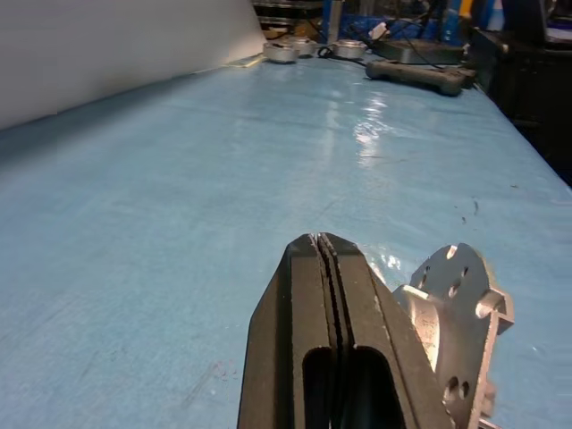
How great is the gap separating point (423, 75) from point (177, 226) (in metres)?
0.643

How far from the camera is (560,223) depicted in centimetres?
32.1

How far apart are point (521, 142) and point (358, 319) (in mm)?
554

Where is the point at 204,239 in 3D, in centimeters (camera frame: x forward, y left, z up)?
(27.7, 6.4, -1.7)

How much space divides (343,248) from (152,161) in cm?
34.9

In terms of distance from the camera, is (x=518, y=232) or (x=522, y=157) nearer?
(x=518, y=232)

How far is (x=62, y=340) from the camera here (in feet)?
0.639

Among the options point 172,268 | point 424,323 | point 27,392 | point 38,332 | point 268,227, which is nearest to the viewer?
point 424,323

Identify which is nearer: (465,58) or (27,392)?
(27,392)

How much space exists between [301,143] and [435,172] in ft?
0.541

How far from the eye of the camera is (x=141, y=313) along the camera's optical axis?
0.214m

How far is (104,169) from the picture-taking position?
1.198 feet

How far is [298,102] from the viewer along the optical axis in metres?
0.601

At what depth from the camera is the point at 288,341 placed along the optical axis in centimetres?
6.5

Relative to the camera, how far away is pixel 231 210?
314 mm

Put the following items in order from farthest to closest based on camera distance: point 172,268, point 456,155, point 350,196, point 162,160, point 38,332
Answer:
1. point 456,155
2. point 162,160
3. point 350,196
4. point 172,268
5. point 38,332

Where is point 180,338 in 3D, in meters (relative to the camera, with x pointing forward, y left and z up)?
(0.201, 0.060, -0.069)

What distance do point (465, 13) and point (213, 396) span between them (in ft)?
4.178

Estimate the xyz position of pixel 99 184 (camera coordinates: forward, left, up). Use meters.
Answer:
(0.339, 0.180, 0.032)

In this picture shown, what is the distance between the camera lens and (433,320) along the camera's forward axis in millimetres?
113

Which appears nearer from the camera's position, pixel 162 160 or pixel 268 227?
pixel 268 227

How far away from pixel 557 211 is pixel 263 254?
0.963 ft

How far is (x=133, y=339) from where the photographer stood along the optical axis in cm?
19.8
